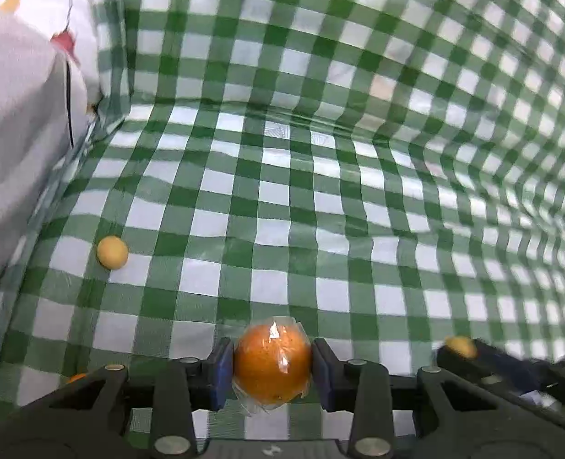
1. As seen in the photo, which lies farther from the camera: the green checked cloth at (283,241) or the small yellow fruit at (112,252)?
green checked cloth
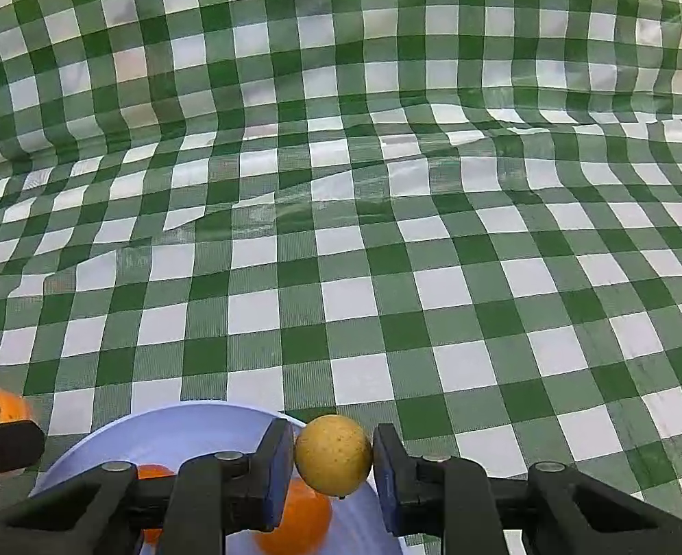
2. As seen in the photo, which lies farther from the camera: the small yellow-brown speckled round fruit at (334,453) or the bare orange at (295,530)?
bare orange
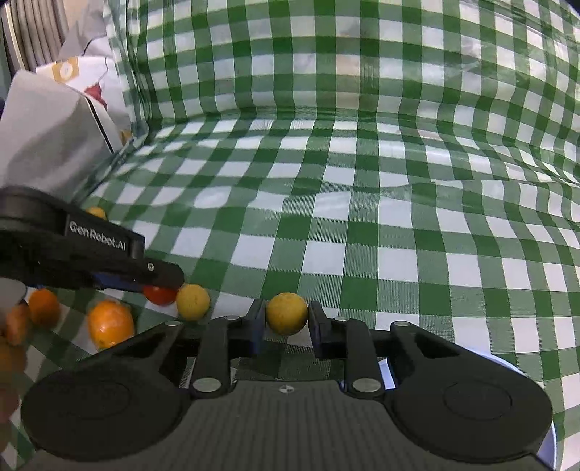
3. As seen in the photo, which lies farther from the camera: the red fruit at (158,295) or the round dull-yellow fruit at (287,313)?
red fruit
